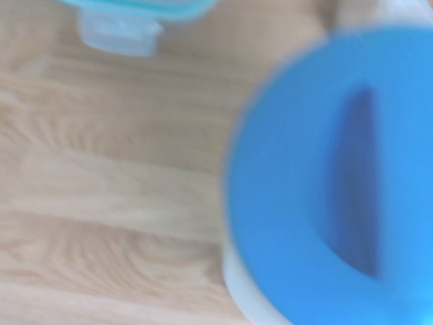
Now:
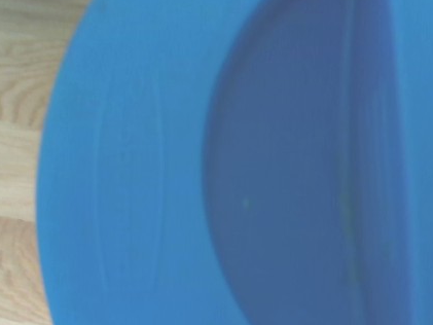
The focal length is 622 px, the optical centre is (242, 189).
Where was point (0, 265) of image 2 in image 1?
[83, 256]
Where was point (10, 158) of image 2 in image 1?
[90, 179]
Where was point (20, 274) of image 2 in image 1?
[97, 262]
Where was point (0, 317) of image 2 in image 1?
[83, 294]
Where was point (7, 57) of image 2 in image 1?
[87, 105]
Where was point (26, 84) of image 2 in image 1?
[101, 125]
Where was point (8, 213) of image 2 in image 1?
[89, 218]
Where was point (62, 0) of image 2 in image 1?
[127, 65]
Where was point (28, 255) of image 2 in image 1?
[103, 249]
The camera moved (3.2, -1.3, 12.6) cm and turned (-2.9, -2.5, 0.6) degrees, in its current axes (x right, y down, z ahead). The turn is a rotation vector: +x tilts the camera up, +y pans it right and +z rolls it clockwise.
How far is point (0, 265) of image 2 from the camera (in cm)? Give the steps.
Match in image 1: (83, 256)
Lens distortion: small
With the camera's turn undone = (83, 256) rotated by (2.9, 2.5, -0.6) degrees = (113, 225)
Shift in x = 113 - 0 = 113 px
Pixels from centre = 113 - 242 = -129 px
Depth = (focal length * move right - pixels from centre * move ahead) / shift = (622 * 3.2 - (-129) * 12.6) / 113 = (1990.4 - (-1625.4)) / 113 = 3615.8 / 113 = 32.0 cm
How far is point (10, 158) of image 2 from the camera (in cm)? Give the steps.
Match in image 1: (90, 179)
Lens distortion: small
With the camera's turn undone = (90, 179) rotated by (2.9, 2.5, -0.6) degrees = (118, 149)
Shift in x = 118 - 10 = 108 px
Pixels from centre = 118 - 242 = -124 px
Depth = (focal length * move right - pixels from centre * move ahead) / shift = (622 * 3.2 - (-124) * 12.6) / 108 = (1990.4 - (-1562.4)) / 108 = 3552.8 / 108 = 32.9 cm
